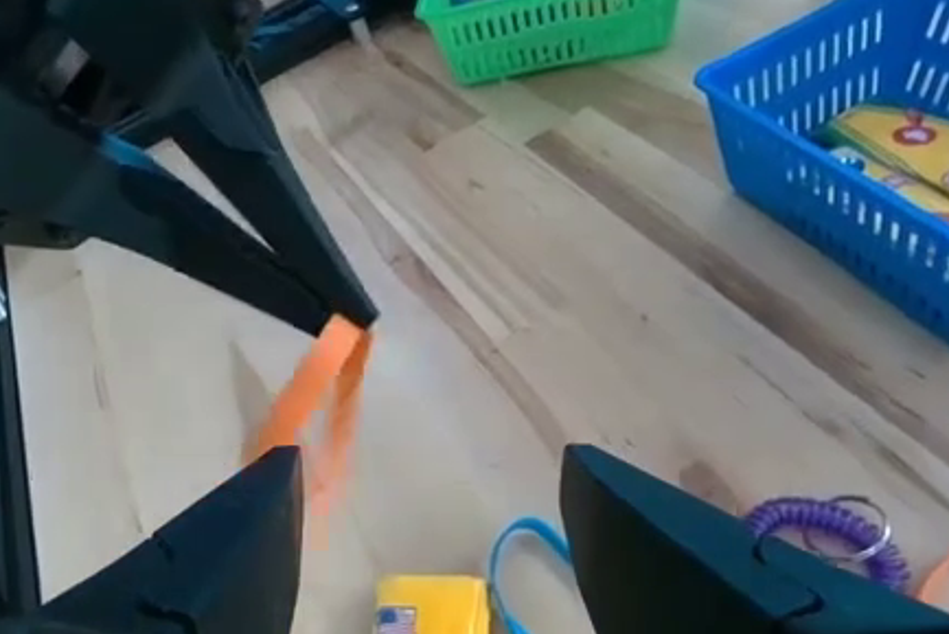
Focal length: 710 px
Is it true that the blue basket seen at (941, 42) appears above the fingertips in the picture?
Yes.
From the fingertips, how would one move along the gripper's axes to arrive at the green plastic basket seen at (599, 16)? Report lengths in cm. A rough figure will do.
Right 11 cm, up 9 cm, forward 34 cm.
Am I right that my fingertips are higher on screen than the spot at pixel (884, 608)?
Yes.
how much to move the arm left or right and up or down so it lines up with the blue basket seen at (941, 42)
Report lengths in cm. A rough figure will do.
Right 23 cm, up 7 cm.
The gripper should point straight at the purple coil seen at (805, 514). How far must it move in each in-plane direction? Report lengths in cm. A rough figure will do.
Right 12 cm, down 7 cm.
